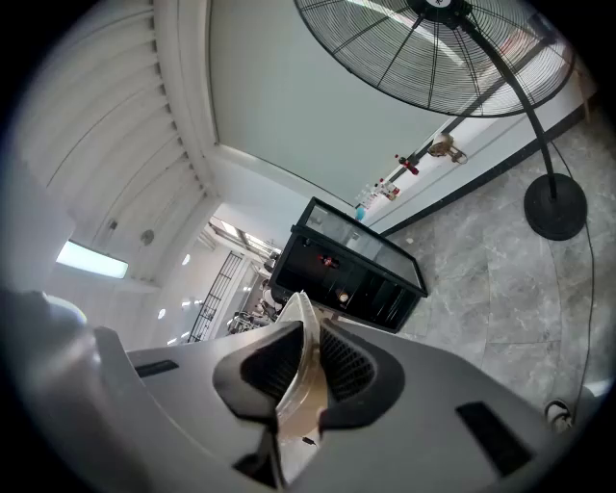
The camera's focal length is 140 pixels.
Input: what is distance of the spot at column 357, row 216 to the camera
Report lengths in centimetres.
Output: About 198.3 centimetres.
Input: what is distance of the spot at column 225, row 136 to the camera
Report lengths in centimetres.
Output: About 160.9 centimetres.
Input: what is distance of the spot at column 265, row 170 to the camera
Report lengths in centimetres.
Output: About 182.7 centimetres.
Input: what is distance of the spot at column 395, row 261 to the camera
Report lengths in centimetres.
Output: About 110.9 centimetres.
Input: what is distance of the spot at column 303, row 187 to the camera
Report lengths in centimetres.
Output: About 191.5 centimetres.
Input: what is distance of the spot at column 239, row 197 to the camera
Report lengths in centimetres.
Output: About 248.1 centimetres.
